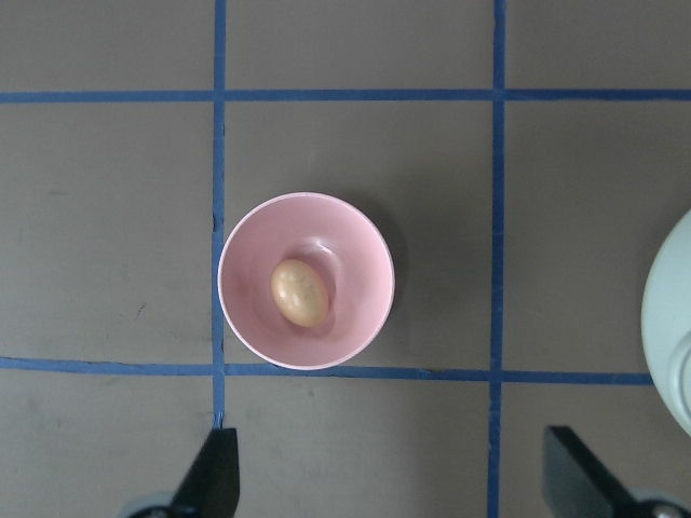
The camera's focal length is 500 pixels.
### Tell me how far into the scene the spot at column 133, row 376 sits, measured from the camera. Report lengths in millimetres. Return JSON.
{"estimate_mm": 448}

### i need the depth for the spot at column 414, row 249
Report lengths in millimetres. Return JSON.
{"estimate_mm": 432}

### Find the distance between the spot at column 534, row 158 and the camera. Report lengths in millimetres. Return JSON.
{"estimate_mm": 425}

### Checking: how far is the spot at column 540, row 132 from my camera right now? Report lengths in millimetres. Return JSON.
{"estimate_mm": 424}

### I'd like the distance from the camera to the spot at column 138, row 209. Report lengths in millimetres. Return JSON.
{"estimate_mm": 445}

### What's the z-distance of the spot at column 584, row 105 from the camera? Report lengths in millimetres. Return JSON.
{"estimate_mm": 422}

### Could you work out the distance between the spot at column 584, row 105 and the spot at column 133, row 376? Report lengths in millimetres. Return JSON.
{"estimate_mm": 459}

